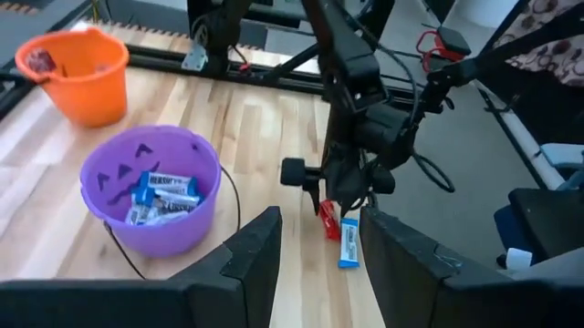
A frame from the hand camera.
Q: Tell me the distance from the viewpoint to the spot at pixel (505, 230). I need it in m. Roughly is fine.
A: 1.04
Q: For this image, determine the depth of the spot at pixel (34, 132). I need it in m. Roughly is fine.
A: 0.56
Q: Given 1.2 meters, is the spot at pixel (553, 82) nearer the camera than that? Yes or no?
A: no
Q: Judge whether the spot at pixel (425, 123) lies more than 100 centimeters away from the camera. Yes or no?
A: yes
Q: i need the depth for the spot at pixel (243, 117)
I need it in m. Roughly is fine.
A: 0.69
